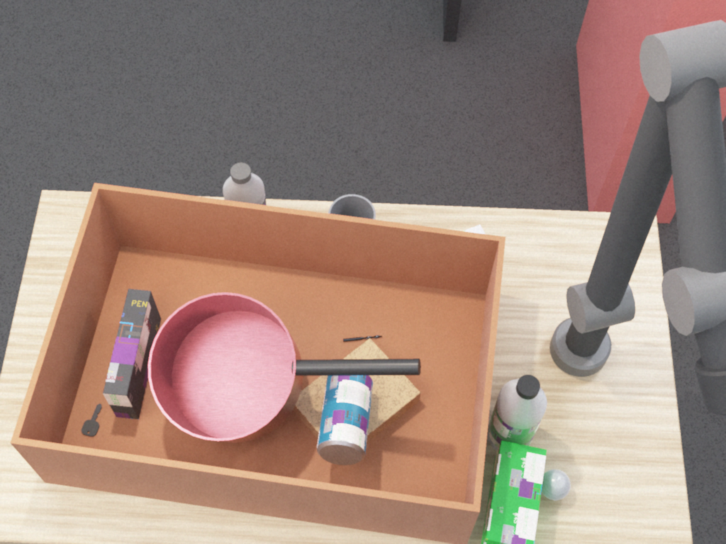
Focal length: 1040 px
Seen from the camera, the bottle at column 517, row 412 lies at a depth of 1.37 m.
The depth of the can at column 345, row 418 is 1.40 m.
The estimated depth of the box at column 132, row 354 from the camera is 1.46 m.
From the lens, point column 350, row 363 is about 1.37 m away.
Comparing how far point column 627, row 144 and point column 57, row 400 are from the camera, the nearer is point column 57, row 400.
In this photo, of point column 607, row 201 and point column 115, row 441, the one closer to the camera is point column 115, row 441.
